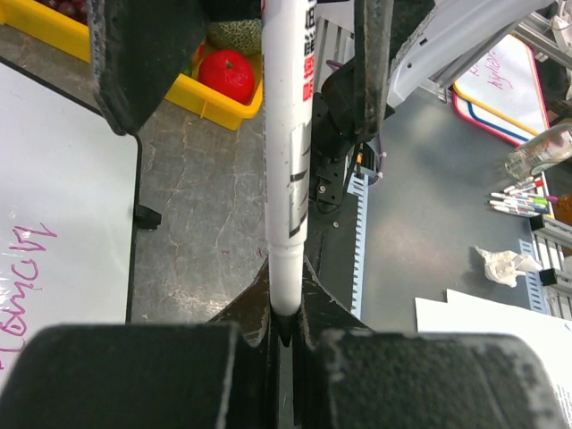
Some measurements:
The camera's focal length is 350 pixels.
less depth (the white marker at <288, 161> vs the point at <459, 206>)	the white marker at <288, 161>
less depth (the point at <226, 315> vs the red fruit at <225, 75>)	the point at <226, 315>
less depth (the point at <107, 152> vs the point at <484, 136>)	the point at <107, 152>
less depth (the point at <81, 281> vs the point at <0, 250>)	the point at <0, 250>
the point at <341, 357> z distance from camera	3 cm
the white marker at <288, 161>–the point at <459, 206> distance	64 cm
